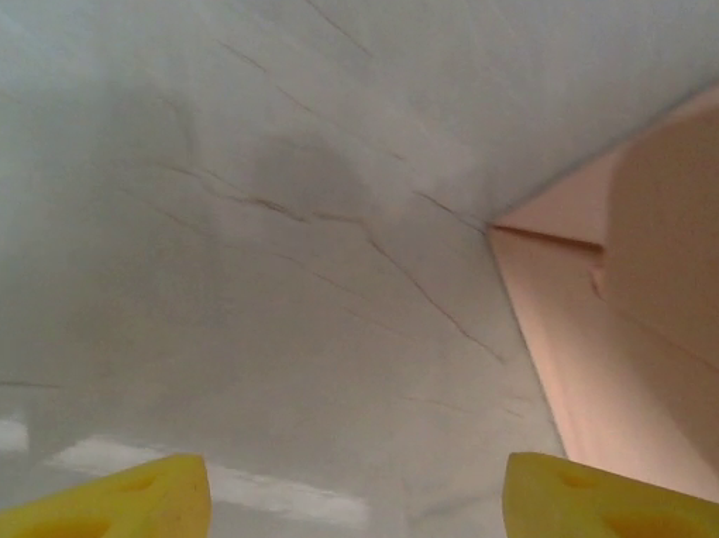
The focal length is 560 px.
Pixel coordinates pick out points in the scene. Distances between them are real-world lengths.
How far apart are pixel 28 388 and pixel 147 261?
0.03 m

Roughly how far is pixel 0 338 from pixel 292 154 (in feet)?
0.22

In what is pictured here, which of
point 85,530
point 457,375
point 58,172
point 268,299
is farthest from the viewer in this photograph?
point 457,375

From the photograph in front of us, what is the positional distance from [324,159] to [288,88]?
1.7 cm

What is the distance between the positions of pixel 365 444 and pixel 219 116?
86mm

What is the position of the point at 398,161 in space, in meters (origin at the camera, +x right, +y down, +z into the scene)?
(0.009, -0.025, 0.128)

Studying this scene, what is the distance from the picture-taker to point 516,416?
0.516 feet

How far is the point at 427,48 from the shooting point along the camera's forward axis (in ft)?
0.41

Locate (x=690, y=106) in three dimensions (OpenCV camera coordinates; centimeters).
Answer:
(9.4, -4.6, 15.8)

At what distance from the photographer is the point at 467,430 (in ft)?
0.50

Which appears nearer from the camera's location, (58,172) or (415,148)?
(58,172)

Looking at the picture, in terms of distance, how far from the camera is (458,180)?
0.443 ft

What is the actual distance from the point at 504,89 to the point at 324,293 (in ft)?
0.22

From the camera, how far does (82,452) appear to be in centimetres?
11.3

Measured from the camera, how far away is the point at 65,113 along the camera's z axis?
0.10 metres

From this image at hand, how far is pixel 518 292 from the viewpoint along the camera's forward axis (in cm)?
14.5

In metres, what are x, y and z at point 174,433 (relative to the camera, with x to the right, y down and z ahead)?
(-0.041, 0.036, 0.120)

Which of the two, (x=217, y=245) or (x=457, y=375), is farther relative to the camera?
(x=457, y=375)

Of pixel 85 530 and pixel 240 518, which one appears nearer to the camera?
pixel 85 530

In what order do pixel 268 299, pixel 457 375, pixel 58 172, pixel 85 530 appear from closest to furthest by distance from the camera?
pixel 85 530 → pixel 58 172 → pixel 268 299 → pixel 457 375

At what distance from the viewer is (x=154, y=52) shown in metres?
0.10

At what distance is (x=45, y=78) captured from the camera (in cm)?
9.8

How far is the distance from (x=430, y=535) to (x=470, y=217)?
3.51 inches
